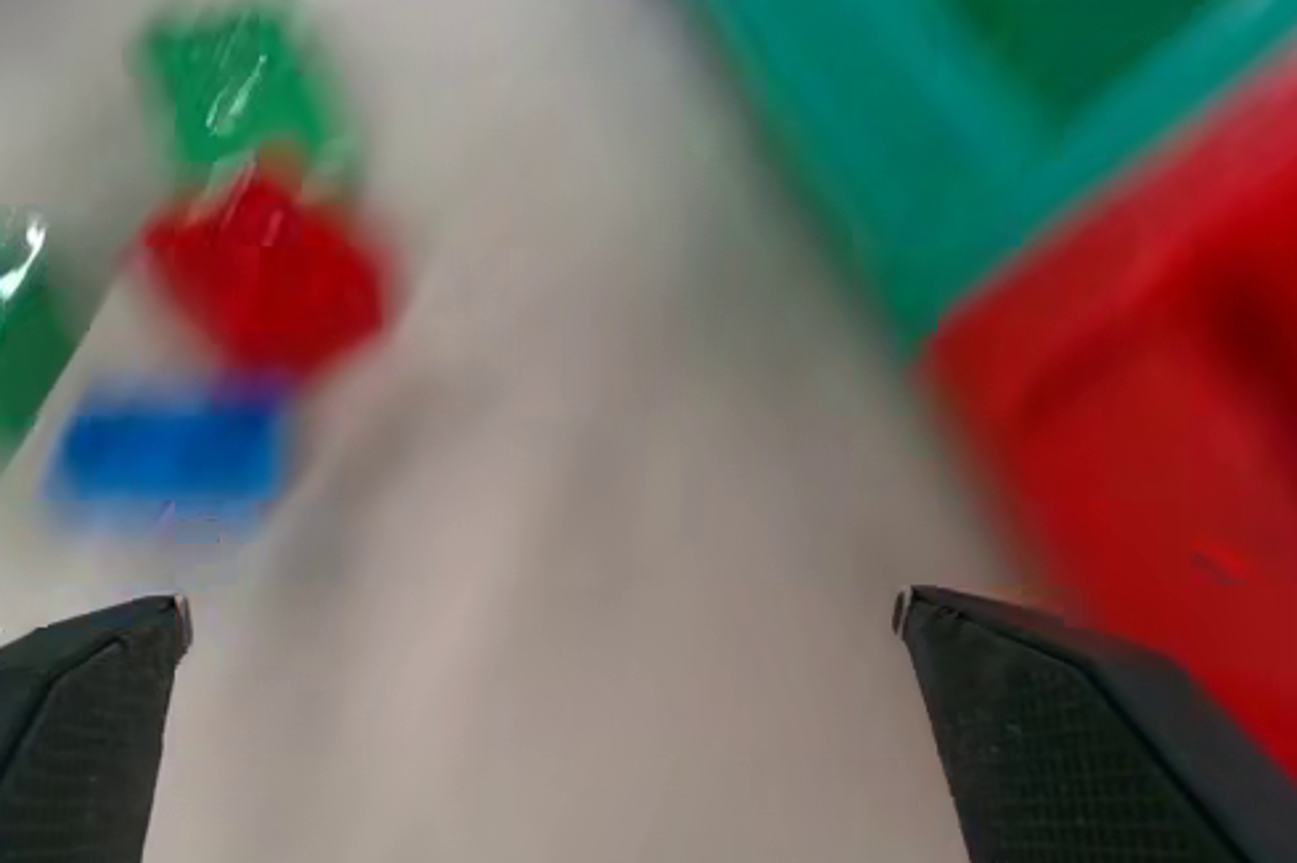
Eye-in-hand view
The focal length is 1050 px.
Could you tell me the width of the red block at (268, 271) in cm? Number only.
3.1
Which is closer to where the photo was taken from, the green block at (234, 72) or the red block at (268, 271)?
red block
